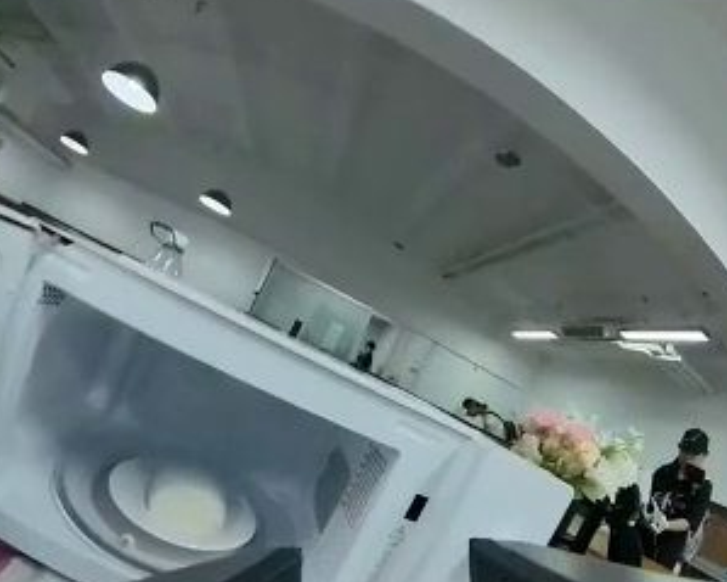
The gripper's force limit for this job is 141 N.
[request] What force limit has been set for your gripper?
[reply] 141 N
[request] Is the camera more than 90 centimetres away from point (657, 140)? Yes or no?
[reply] Yes.
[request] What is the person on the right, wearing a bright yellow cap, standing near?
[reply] The person's cap is dark, not yellow, and they are standing near the flowers.
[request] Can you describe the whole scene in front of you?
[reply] The view is tilted and shows an open white microwave with a round, pale dish inside it. Behind it is a bright room with hanging lamps, a bunch of pink and white flowers, and a person in dark clothes and a cap. Two dark gripper tips show at the bottom edge.
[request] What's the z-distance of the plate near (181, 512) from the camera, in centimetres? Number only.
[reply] 27.3
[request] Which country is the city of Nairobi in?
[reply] Kenya
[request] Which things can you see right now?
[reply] I can see a microwave, a round dish, flowers, ceiling lamps, a glass jug and a person.
